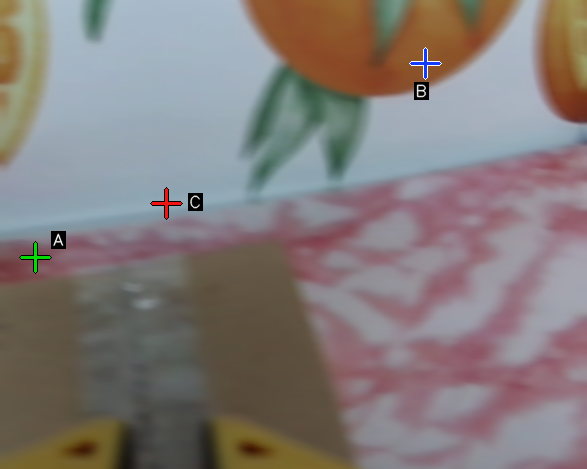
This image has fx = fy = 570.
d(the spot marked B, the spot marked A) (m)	0.373
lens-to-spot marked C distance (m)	0.495
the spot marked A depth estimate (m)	0.431
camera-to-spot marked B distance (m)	0.465
